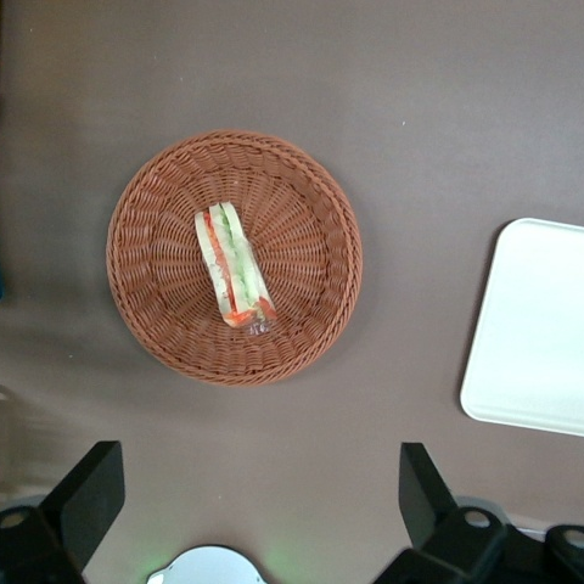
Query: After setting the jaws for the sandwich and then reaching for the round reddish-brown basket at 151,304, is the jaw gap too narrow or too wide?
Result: too narrow
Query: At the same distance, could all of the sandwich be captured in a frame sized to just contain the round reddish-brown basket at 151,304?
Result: yes
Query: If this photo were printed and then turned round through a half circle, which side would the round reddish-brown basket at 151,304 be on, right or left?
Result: right
